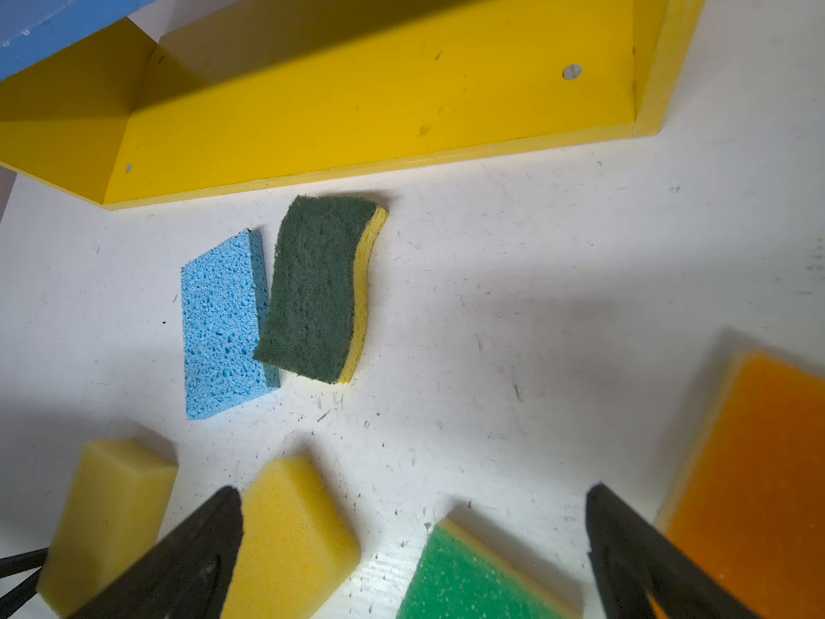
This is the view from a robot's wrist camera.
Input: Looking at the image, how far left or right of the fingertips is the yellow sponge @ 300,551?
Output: left by 6.0 cm
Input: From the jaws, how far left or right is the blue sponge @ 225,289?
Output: left by 14.6 cm
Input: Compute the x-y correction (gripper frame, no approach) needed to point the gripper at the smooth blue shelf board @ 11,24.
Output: left by 20.8 cm, then up by 12.9 cm
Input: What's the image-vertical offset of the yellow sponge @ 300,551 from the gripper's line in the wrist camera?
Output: down by 9.9 cm
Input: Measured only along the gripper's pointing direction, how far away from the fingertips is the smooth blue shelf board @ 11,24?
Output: roughly 15.5 cm
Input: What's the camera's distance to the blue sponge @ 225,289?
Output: roughly 26.5 cm
